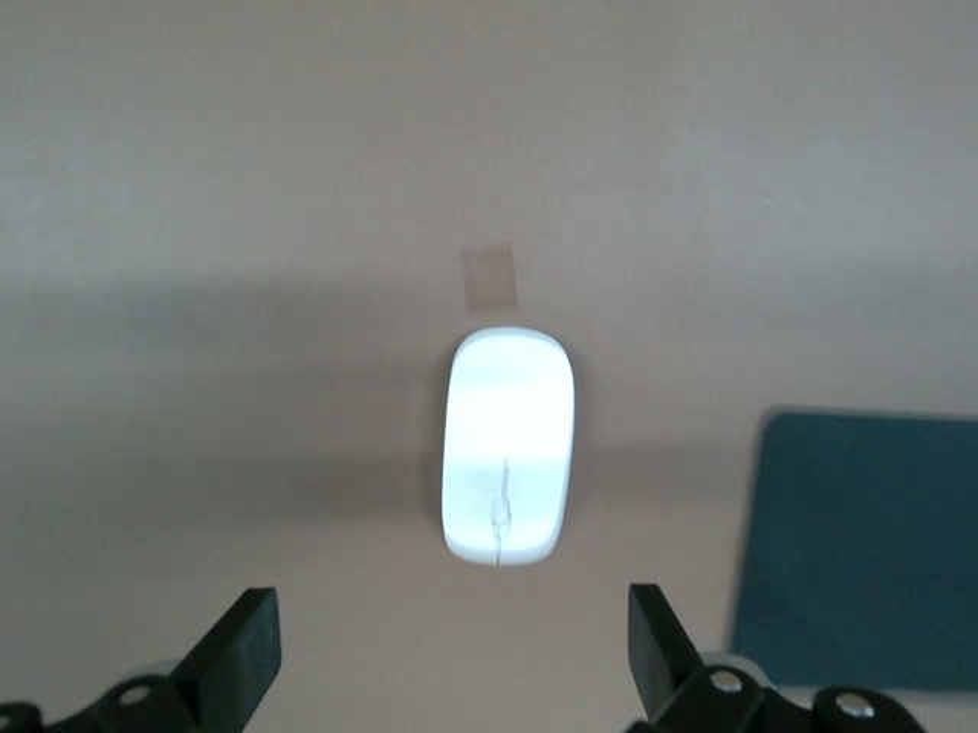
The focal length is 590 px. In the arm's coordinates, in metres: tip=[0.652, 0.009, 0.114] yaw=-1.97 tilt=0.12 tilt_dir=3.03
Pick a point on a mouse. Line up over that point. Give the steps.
Mouse: at (509, 446)
Going straight down, the gripper lands at: (463, 454)
Gap right in the image ≈ 0.023 m
Gap up in the image ≈ 0.003 m
Image right, in the arm's axes = (cos(yaw), sin(yaw)) = (cos(-1.97), sin(-1.97)) = (-0.389, -0.921)
Image up, in the arm's axes = (-sin(yaw), cos(yaw)) = (0.921, -0.389)
Move = gap right * image right + gap up * image up = 0.023 * (-0.389, -0.921) + 0.003 * (0.921, -0.389) = (-0.006, -0.022) m
Goal = tip + move = (0.652, 0.009) + (-0.006, -0.022) = (0.646, -0.013) m
Length of the move = sqrt((-0.006)^2 + (-0.022)^2) = 0.023 m
Lined up already (within 0.02 m)? 0.023 >= 0.02, so no
